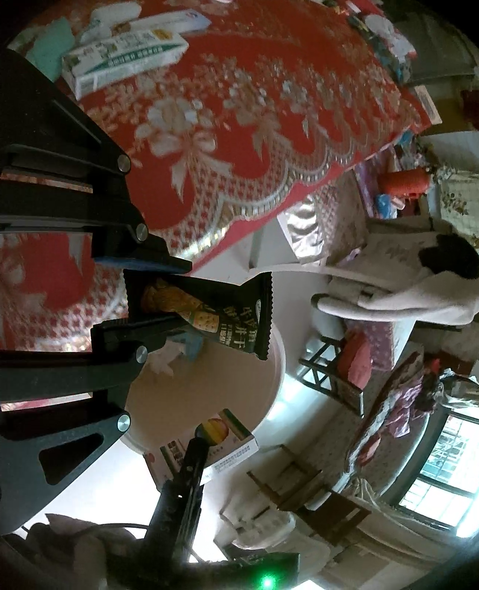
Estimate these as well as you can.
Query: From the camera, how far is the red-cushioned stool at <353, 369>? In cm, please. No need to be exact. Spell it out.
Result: one hundred twelve centimetres
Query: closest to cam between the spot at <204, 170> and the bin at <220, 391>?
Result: the spot at <204, 170>
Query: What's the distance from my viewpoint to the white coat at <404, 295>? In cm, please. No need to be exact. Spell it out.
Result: forty-five centimetres
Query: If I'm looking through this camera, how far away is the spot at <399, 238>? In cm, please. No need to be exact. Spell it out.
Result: seventy-two centimetres
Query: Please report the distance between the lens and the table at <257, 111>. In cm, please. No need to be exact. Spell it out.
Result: twenty-one centimetres
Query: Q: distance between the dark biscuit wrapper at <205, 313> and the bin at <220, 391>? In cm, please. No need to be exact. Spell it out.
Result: thirty-six centimetres
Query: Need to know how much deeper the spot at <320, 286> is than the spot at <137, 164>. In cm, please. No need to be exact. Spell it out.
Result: one hundred twenty-six centimetres
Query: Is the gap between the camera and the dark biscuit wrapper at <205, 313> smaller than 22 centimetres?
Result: yes
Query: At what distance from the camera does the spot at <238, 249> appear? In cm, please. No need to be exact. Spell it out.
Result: one hundred eight centimetres
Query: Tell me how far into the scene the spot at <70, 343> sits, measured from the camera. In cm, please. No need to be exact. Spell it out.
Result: fifteen centimetres
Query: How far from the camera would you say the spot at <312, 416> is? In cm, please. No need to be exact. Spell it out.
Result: one hundred sixty-two centimetres
